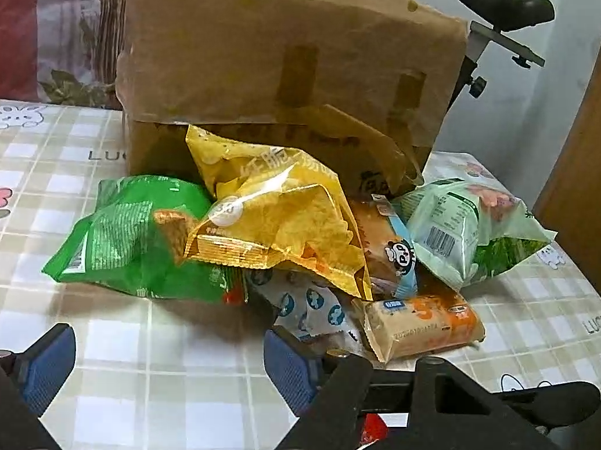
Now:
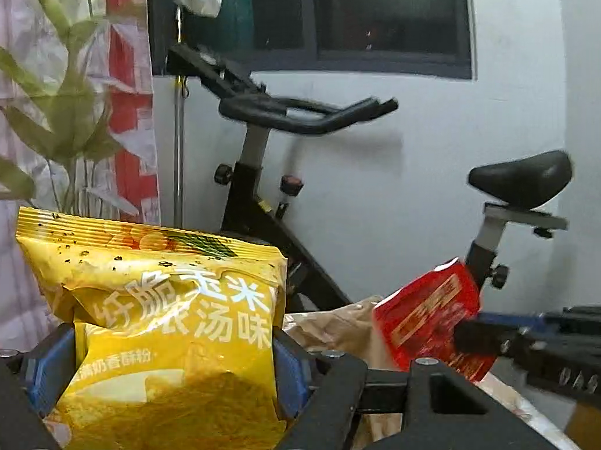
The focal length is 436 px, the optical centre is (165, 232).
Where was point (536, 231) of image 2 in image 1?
[515, 59]
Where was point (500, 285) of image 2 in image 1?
[476, 94]
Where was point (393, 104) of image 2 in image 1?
out of view
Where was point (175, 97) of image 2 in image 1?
out of view
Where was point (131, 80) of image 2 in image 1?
out of view
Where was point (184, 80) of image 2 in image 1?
out of view
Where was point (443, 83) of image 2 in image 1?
out of view
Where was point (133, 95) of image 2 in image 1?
out of view
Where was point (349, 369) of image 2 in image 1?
on the gripper
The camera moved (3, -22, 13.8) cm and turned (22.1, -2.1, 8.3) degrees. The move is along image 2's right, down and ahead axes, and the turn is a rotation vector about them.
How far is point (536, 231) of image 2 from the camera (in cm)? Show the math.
Match in image 1: (515, 59)
Lens distortion: too large to triangulate
Depth by eye ≈ 63.9 cm
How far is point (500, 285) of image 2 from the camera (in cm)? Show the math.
Match in image 1: (476, 94)
Lens distortion: too large to triangulate
Depth by eye ≈ 69.5 cm
